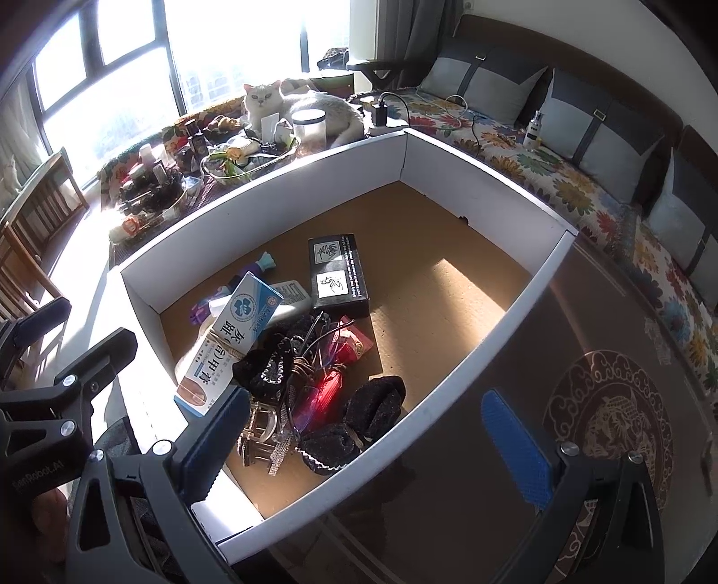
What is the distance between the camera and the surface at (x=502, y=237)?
~0.354 m
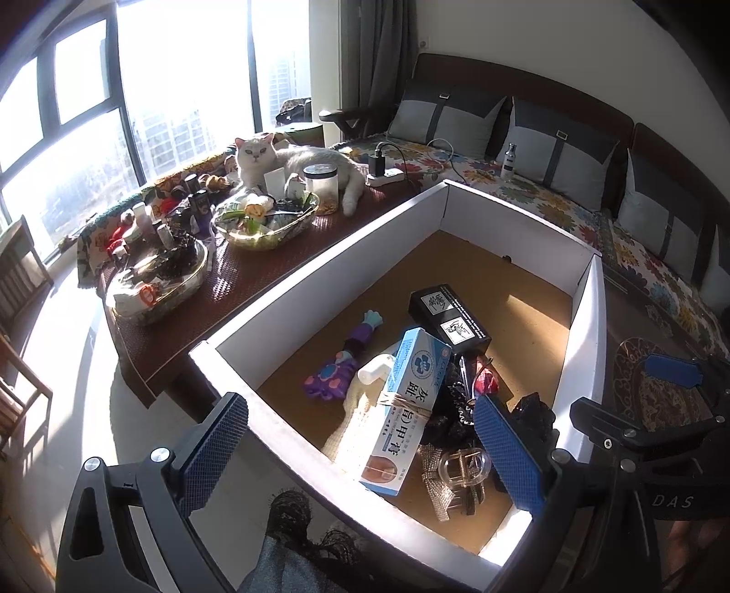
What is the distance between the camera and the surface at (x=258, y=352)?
~0.265 m
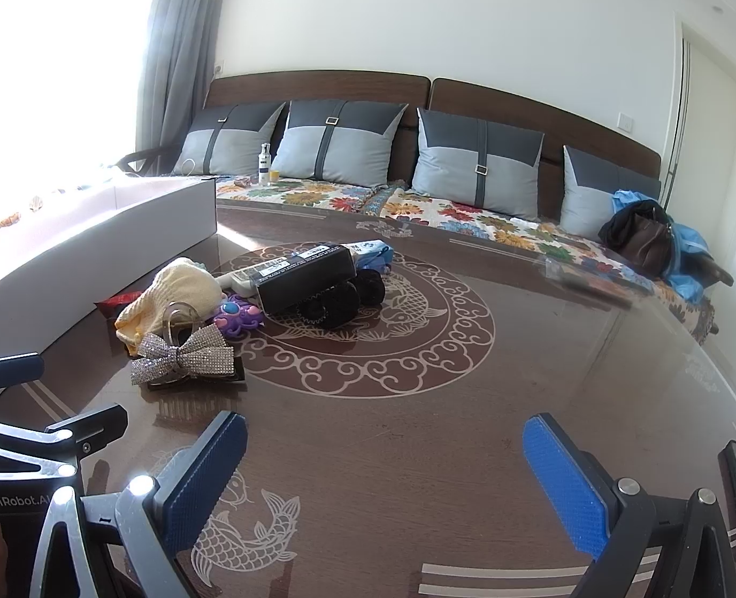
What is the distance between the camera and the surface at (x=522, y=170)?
~1.205 m
